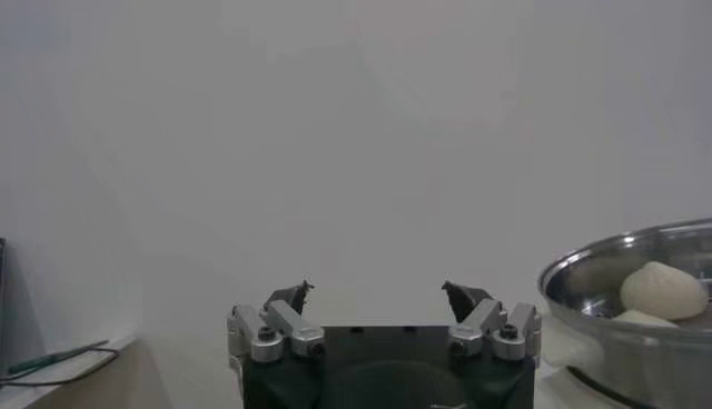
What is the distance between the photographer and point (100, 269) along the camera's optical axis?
67.0 cm

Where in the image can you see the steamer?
(623, 345)

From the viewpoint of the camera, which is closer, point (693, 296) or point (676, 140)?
point (693, 296)

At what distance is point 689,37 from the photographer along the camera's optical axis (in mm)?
635

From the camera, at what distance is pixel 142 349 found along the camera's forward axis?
686 millimetres

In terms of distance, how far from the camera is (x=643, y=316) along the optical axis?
1.169 feet

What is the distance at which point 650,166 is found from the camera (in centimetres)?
65.2

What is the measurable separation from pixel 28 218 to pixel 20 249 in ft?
0.201

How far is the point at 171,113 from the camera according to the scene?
2.097ft

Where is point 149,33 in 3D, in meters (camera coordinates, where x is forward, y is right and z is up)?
(0.624, -0.358, 0.296)

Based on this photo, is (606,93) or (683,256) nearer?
(683,256)

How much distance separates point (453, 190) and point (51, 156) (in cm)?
72.2

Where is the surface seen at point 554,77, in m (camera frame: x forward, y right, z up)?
(0.635, 0.345, 0.225)

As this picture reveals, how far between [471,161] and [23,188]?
31.78 inches

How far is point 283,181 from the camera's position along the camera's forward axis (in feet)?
2.133

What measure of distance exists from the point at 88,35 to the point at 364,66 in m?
0.479

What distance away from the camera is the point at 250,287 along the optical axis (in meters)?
0.671

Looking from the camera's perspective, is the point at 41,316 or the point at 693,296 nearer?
the point at 693,296
